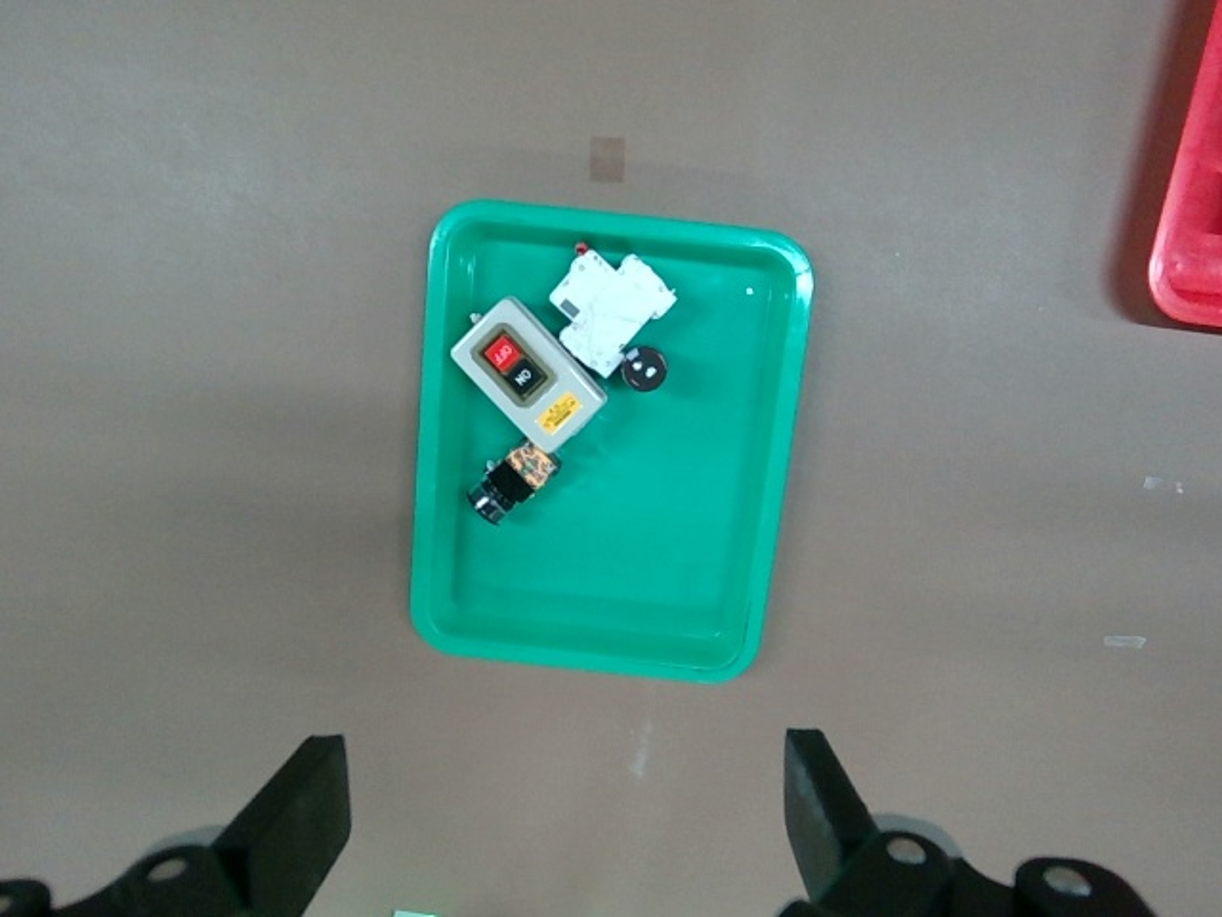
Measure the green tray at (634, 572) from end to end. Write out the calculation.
Real size ≈ 33.3 cm
Endpoints: (577, 668), (627, 216)
Apparent size = √((627 − 577)² + (668 − 216)²) = 455 px
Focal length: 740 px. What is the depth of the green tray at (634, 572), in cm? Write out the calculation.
Distance = focal length × real size / apparent size = 740 × 33.3 / 455 = 54.2 cm
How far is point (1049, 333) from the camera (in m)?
0.528
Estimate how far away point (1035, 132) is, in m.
0.501
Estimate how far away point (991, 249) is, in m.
0.518
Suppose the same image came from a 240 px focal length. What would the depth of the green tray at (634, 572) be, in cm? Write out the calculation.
Distance = focal length × real size / apparent size = 240 × 33.3 / 455 = 17.6 cm
